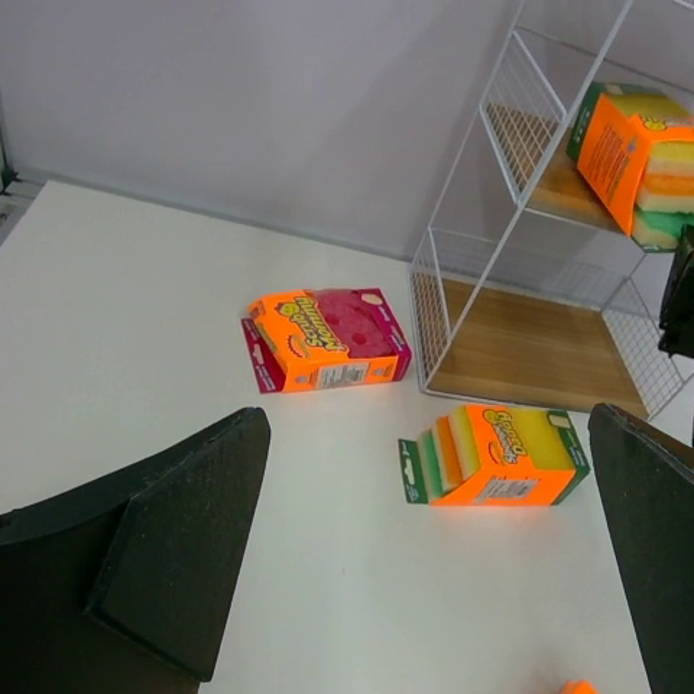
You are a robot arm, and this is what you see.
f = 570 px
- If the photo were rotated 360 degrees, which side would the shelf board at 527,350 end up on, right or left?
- right
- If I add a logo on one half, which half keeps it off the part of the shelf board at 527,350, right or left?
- left
